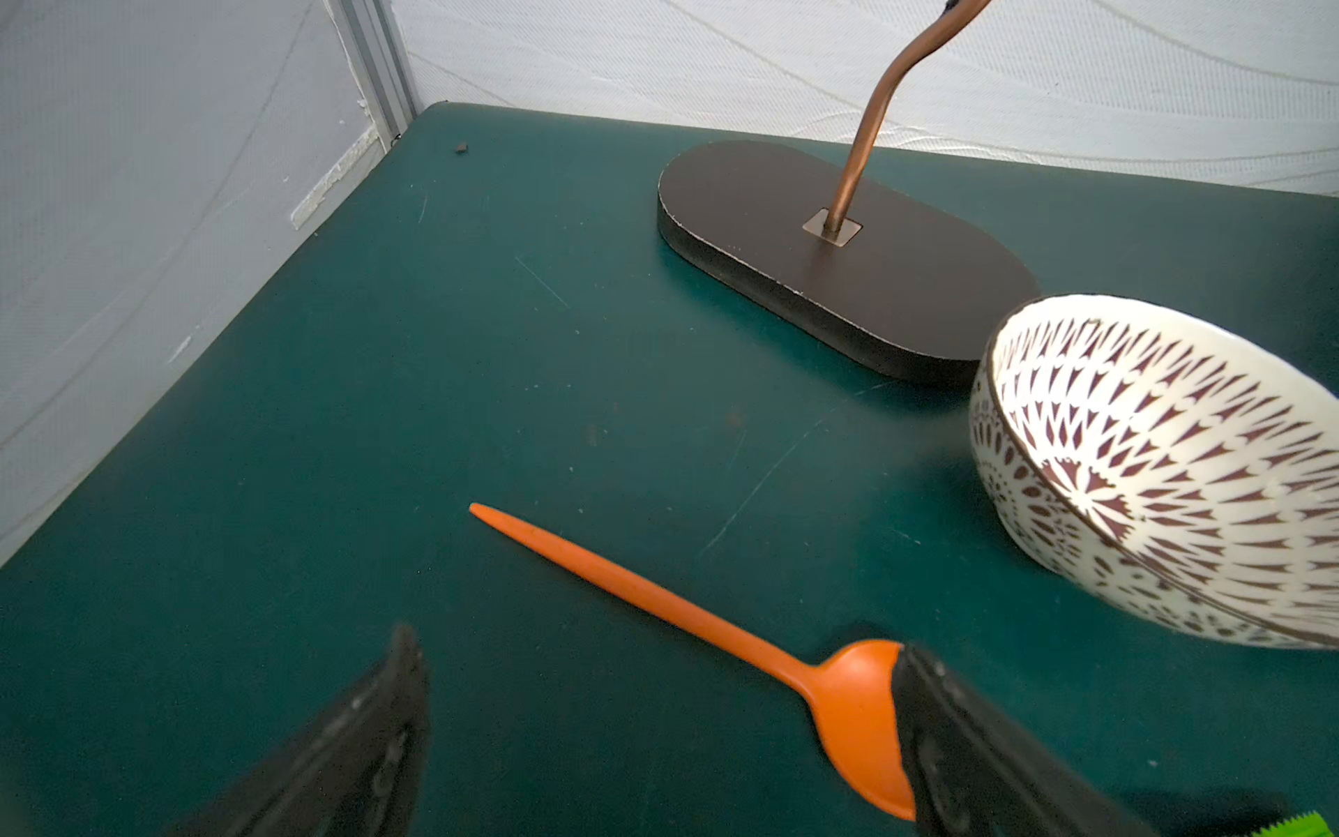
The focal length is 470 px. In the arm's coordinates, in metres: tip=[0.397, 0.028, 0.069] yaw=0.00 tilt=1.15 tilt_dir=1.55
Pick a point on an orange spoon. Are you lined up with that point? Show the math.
Orange spoon: at (689, 614)
Going straight down, the gripper lands at: (657, 715)
Offset right in the picture ≈ 0.010 m
Offset up in the picture ≈ 0.026 m
Picture right, in the arm's axes = (cos(yaw), sin(yaw)) = (cos(0.00), sin(0.00)) = (1.000, 0.000)
Picture up, in the arm's axes = (-sin(yaw), cos(yaw)) = (0.000, 1.000)
Move = offset right · picture right + offset up · picture up = 0.010 · (1.000, 0.000) + 0.026 · (0.000, 1.000) = (0.010, 0.026) m
Target = tip + move = (0.397, 0.028) + (0.010, 0.026) = (0.407, 0.054) m
Length of the move = √(0.010² + 0.026²) = 0.028 m
Lined up (within 0.02 m)? 0.028 ≥ 0.02, so no
